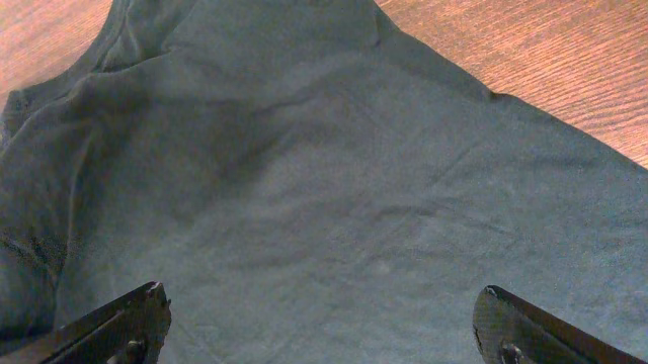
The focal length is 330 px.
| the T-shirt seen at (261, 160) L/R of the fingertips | left |
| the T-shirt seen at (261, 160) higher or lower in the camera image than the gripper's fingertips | higher |
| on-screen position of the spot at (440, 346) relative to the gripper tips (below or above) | below |
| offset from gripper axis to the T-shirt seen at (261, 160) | left: 2.1 inches, down: 1.3 inches |
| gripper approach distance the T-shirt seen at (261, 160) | 7.8 inches |
